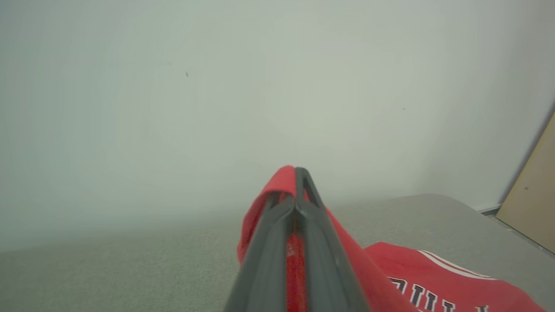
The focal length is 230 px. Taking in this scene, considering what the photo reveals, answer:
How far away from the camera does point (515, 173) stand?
0.999 m

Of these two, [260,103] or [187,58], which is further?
[260,103]

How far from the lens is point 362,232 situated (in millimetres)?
424

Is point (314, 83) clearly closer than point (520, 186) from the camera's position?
Yes

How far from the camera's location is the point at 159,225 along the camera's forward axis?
0.528 meters

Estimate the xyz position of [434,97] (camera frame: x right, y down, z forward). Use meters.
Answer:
(0.476, -0.176, 0.654)

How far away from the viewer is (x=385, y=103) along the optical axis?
60.4cm

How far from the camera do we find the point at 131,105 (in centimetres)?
42.0

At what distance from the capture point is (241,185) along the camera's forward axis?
0.558 meters

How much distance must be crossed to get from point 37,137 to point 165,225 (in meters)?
0.296

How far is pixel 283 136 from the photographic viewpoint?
0.543 m

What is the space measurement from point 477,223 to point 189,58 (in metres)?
0.742

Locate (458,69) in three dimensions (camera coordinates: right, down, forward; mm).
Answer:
(545, -261, 642)

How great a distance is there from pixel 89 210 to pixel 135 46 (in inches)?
13.75

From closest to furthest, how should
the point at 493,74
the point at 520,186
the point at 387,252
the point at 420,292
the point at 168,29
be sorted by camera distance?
the point at 420,292
the point at 387,252
the point at 168,29
the point at 493,74
the point at 520,186

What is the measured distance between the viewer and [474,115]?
0.744m

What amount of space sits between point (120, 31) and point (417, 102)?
28.76 inches

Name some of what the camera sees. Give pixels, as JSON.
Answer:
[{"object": "tan panel", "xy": [545, 194]}]
